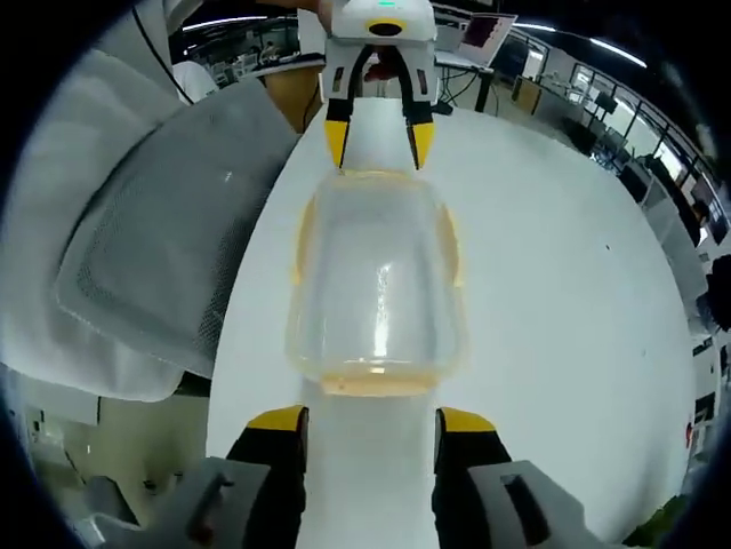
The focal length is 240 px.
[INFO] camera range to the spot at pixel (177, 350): 167 mm
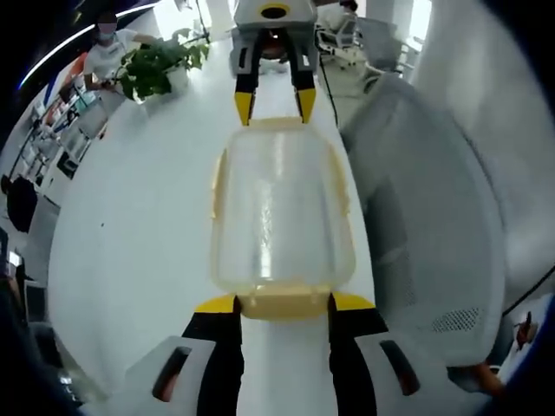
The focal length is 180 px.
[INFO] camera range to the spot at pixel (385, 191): 262 mm
